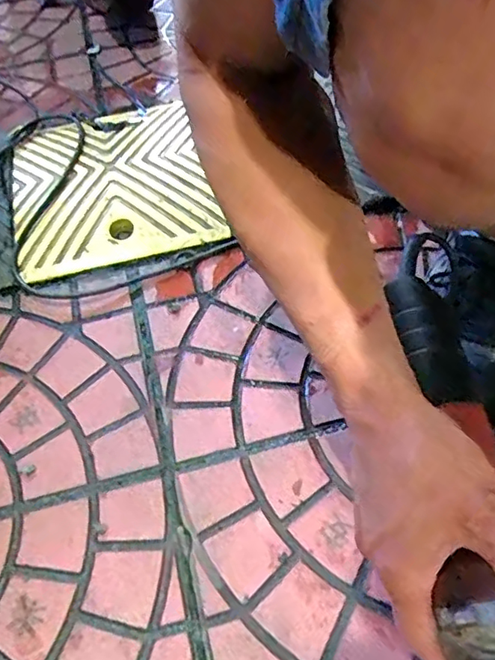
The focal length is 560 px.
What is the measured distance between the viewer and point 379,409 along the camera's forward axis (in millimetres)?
300

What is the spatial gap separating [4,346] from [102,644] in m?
0.30

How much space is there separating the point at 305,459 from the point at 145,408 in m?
0.16

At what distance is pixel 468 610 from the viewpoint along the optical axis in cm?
29.5

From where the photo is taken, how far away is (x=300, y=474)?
0.48 metres

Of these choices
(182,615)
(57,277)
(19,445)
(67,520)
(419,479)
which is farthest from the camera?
(57,277)

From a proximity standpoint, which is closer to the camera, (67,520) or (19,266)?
(67,520)

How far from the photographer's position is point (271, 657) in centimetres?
40.5

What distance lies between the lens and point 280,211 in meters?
0.32

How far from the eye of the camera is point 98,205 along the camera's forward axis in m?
0.66

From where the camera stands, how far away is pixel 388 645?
1.332 ft

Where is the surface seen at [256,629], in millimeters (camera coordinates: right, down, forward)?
(7, 220, 415)

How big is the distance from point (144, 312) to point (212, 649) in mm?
320

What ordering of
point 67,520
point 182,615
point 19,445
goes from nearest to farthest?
1. point 182,615
2. point 67,520
3. point 19,445

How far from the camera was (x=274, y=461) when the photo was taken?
48.6cm

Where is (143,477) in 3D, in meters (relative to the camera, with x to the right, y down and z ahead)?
(-0.090, 0.127, 0.486)

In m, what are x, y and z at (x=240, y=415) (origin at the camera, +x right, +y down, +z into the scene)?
(-0.007, 0.078, 0.515)

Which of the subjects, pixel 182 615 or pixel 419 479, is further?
pixel 182 615

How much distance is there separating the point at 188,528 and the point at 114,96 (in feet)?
2.18

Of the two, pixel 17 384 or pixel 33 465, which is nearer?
pixel 33 465

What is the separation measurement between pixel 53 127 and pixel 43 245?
9.56 inches

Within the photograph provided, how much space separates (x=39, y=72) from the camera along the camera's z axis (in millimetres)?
896

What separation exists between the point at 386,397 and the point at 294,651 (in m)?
0.23
